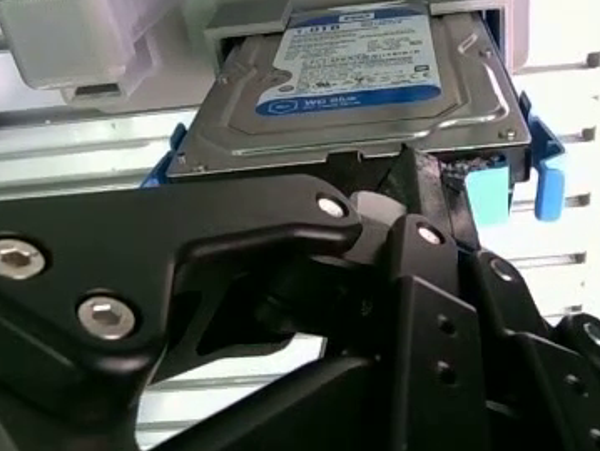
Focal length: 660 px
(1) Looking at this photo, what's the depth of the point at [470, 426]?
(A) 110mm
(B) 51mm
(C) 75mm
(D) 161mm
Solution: (C) 75mm
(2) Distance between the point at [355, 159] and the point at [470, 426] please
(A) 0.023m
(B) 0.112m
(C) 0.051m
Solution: (B) 0.112m
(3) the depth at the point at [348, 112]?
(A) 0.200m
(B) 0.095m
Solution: (A) 0.200m
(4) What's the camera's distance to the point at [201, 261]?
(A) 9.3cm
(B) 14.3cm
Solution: (A) 9.3cm
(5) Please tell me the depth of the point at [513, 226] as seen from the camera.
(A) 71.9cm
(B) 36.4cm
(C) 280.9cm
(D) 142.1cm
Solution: (B) 36.4cm
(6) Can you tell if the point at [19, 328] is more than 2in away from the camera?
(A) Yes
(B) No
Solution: (A) Yes
